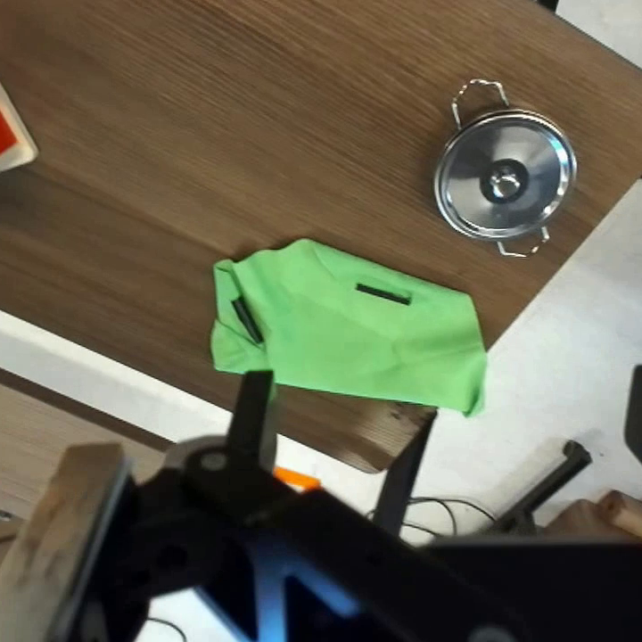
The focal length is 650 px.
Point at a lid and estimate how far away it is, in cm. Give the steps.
Location: (508, 166)
Edges: (467, 235), (538, 116)
Span in the image = √((538 − 467)² + (235 − 116)²) = 139 px
Actual span ≈ 10.0 cm
Depth = focal length × actual span ÷ span in the image = 650 × 10.0 ÷ 139 = 46.8 cm
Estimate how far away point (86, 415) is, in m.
0.700
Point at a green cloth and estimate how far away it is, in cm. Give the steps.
Location: (358, 344)
Edges: (217, 299), (481, 342)
Span in the image = √((481 − 217)² + (342 − 299)²) = 267 px
Actual span ≈ 23.9 cm
Depth = focal length × actual span ÷ span in the image = 650 × 23.9 ÷ 267 = 58.2 cm
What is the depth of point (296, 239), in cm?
55.0
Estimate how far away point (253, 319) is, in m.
0.587
